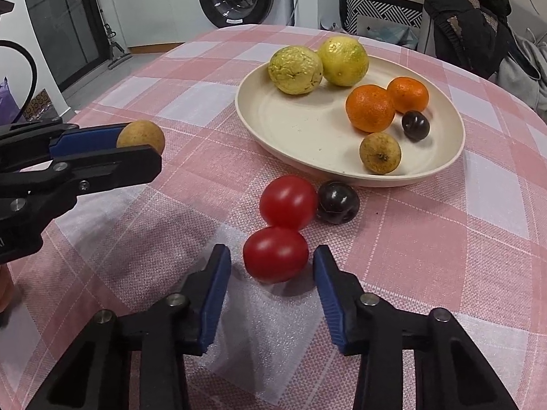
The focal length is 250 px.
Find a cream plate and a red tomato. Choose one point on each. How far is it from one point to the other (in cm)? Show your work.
Cream plate: at (307, 132), depth ≈ 19.1 cm
Red tomato: at (276, 253), depth ≈ 10.7 cm
Offset in the image plane ≈ 7.9 cm
Depth offset = 19.1 − 10.7 = 8.4 cm
Straight-line distance = √(offset in the image plane² + depth offset²) = √(7.9² + 8.4²) = 11.5 cm
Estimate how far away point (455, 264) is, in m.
0.114
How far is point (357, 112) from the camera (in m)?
0.169
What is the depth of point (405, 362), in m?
0.087
